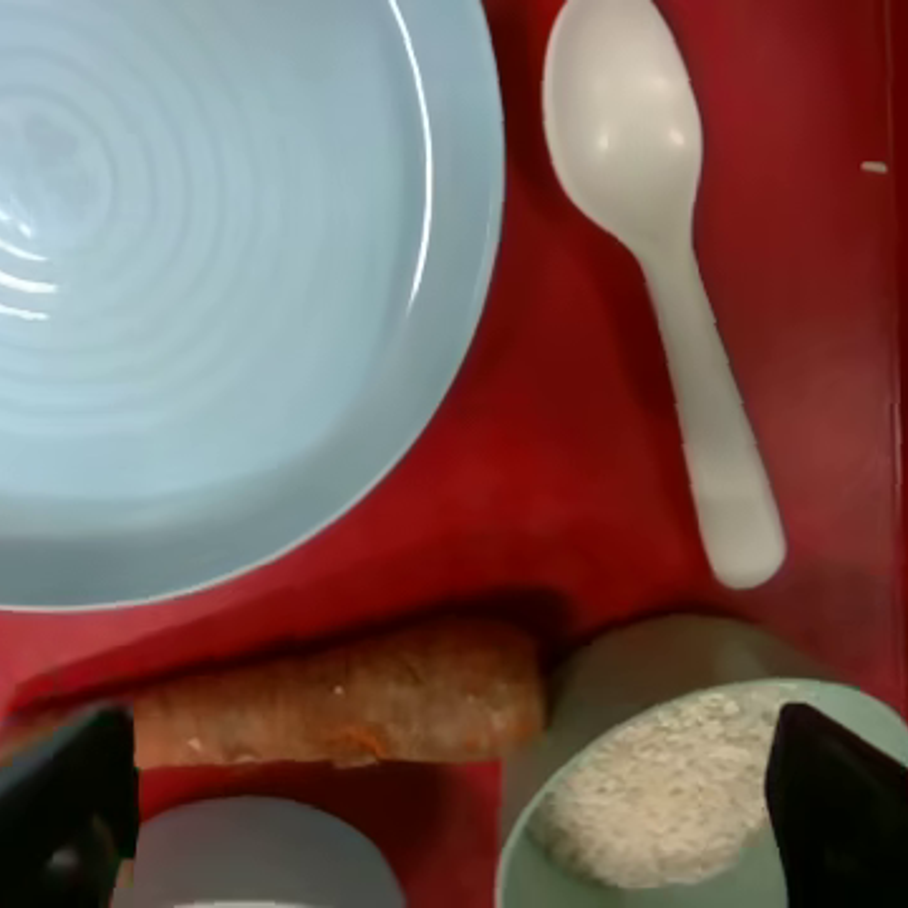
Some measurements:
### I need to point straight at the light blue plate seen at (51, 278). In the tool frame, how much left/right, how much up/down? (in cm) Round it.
9 cm left, 3 cm up

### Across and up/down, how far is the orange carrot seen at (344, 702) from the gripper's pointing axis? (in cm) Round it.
3 cm left, 7 cm down

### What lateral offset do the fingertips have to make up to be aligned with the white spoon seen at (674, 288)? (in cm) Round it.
5 cm right

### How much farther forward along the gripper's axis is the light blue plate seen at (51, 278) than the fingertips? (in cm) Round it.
10 cm

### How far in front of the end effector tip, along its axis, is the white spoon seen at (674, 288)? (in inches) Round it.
5 in

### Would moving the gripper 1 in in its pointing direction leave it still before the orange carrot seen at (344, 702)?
yes

